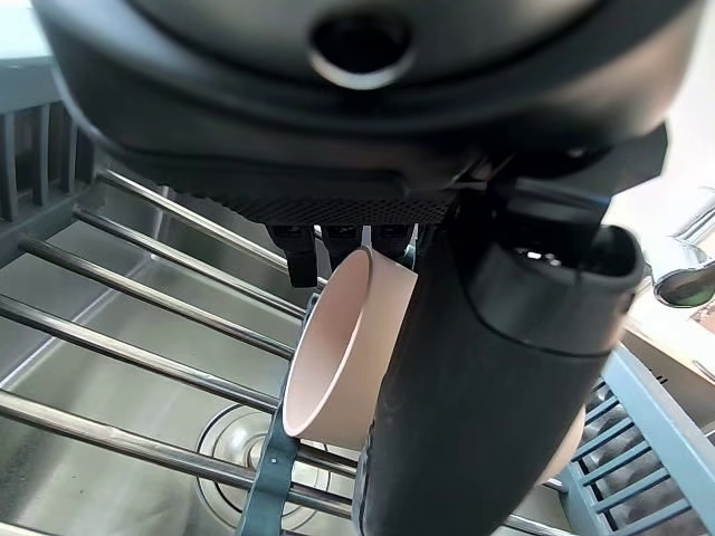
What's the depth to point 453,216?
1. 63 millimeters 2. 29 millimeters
1. 63 millimeters
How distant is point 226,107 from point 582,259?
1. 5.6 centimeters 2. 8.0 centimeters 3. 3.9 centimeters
1. 5.6 centimeters
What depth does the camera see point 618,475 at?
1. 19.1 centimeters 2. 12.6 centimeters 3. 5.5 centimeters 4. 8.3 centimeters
1. 19.1 centimeters
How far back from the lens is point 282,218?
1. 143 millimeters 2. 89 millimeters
2. 89 millimeters
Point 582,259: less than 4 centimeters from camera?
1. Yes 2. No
2. No
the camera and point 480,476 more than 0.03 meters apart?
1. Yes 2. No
1. Yes
